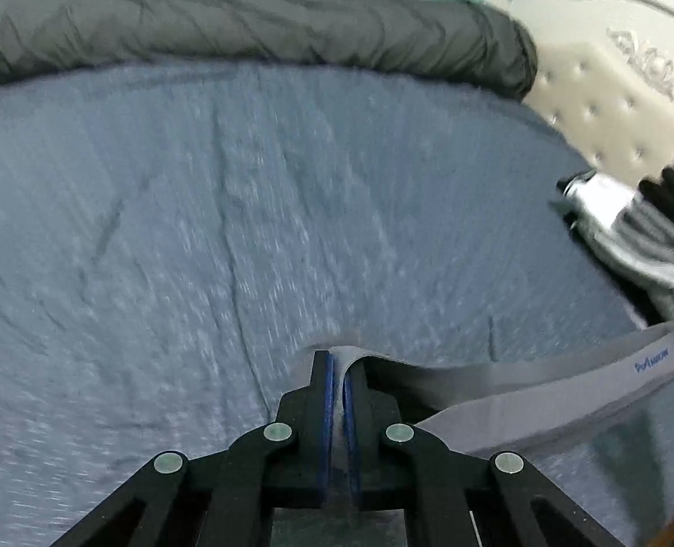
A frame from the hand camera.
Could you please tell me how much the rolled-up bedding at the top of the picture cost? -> I'm sorry, but I can't tell its price from the photo.
How far does the headboard near <622, 106> lie from the point of view of this shot? A rough figure will do. -> about 638 mm
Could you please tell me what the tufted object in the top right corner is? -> It looks like a padded headboard with button tufting and carved decoration.
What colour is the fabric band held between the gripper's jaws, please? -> Light grey
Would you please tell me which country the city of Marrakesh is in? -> Marrakesh is in Morocco.
